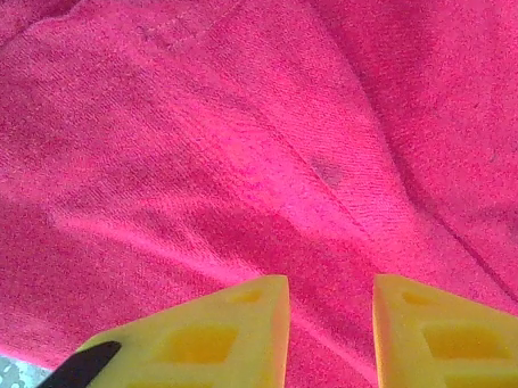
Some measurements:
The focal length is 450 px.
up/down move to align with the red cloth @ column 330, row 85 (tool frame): Up by 2.2 centimetres.
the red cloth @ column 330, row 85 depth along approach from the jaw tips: 6.9 centimetres.
